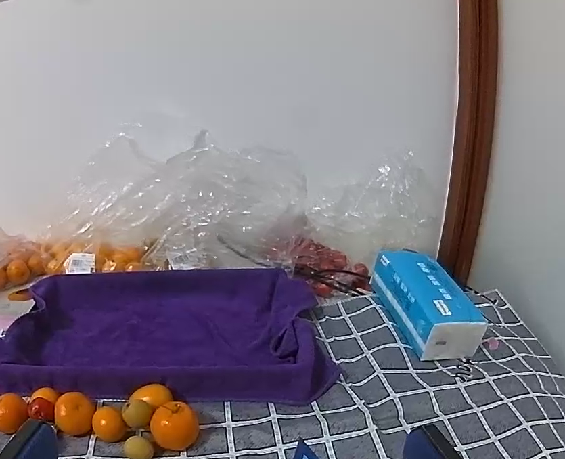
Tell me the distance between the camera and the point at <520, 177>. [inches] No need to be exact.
24 inches

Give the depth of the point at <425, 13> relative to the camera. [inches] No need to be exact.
25 inches

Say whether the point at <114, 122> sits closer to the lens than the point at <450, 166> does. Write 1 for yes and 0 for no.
1

